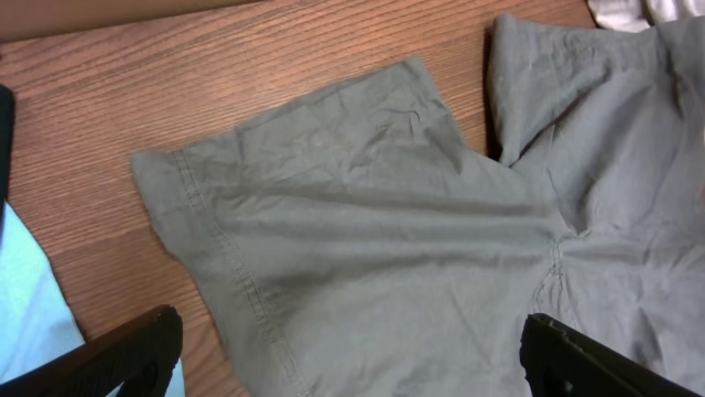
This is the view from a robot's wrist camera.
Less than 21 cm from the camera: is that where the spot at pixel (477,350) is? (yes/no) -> No.
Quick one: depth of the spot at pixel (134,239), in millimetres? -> 280 mm.
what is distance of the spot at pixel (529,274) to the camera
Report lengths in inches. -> 14.8 in.
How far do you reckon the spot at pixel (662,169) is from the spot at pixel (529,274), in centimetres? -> 20.6 cm.
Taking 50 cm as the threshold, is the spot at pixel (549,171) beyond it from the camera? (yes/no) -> No.
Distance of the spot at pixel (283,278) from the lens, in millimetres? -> 307 mm.
